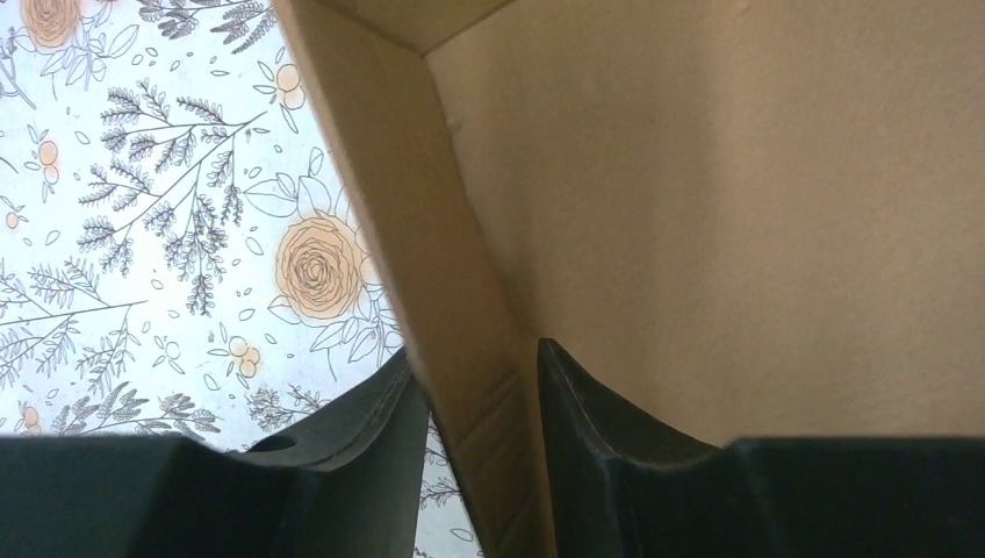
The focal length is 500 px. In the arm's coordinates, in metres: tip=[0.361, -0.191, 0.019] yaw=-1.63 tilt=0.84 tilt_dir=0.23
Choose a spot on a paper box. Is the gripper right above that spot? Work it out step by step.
Paper box: at (664, 180)
Going straight down, the gripper lands at: (487, 347)
Gap right in the image ≈ 0.049 m
Gap up in the image ≈ 0.049 m
Image right, in the arm's axes = (cos(yaw), sin(yaw)) = (cos(-1.63), sin(-1.63)) = (-0.059, -0.998)
Image up, in the arm's axes = (-sin(yaw), cos(yaw)) = (0.998, -0.059)
Move = gap right × image right + gap up × image up = 0.049 × (-0.059, -0.998) + 0.049 × (0.998, -0.059) = (0.046, -0.052) m
Goal = tip + move = (0.361, -0.191) + (0.046, -0.052) = (0.407, -0.243) m
Length of the move = √(0.046² + (-0.052)²) = 0.069 m
Lined up (within 0.02 m)? 0.069 ≥ 0.02, so no
